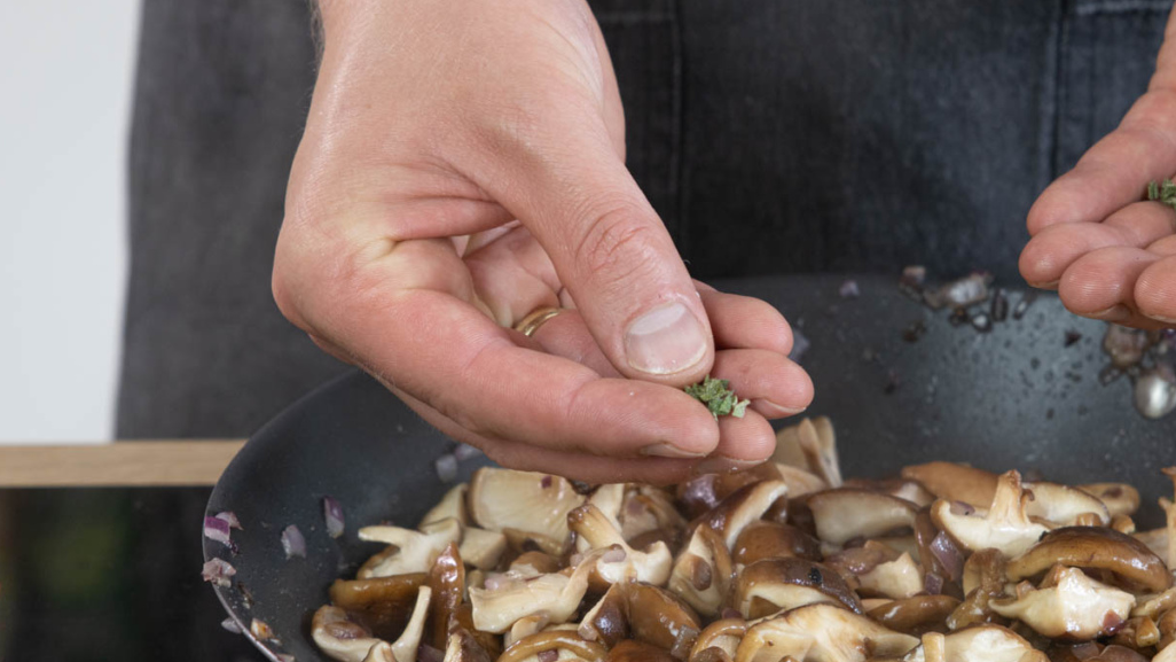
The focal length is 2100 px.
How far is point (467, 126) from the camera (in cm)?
45.5
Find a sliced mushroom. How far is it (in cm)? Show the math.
Location: (815, 641)
Edges: (738, 651), (914, 637)
Size in pixels = √((914 - 738)² + (651 - 637)²) = 177 px
Actual size ≈ 3.8 cm
Depth = focal length × actual size / size in pixels = 2100 × 3.8 / 177 = 45.1 cm
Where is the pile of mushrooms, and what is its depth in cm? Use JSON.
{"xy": [857, 631], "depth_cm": 45.9}
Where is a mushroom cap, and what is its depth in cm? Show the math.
Location: (1094, 558)
Edges: (1009, 562), (1166, 565)
Size in pixels = √((1166 - 1009)² + (565 - 562)²) = 157 px
Actual size ≈ 3.6 cm
Depth = focal length × actual size / size in pixels = 2100 × 3.6 / 157 = 48.2 cm
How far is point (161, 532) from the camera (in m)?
0.56
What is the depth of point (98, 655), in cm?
50.4
